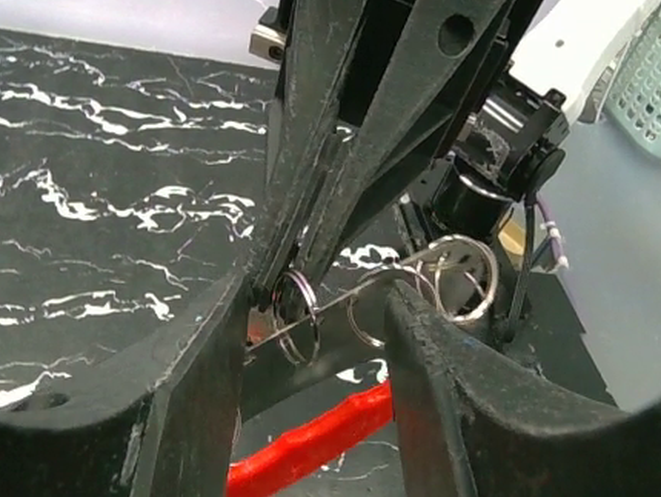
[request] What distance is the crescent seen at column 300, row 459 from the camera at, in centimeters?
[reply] Roughly 18.8 centimeters.
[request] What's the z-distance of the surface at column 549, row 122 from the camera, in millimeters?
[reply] Roughly 424 millimeters.
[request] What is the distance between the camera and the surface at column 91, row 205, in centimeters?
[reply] Roughly 44.2 centimeters.
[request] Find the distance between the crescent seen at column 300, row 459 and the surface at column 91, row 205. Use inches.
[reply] Roughly 12.6 inches.
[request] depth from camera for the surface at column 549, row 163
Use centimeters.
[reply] Roughly 44.1 centimeters.
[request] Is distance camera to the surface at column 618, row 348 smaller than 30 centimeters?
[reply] Nope.
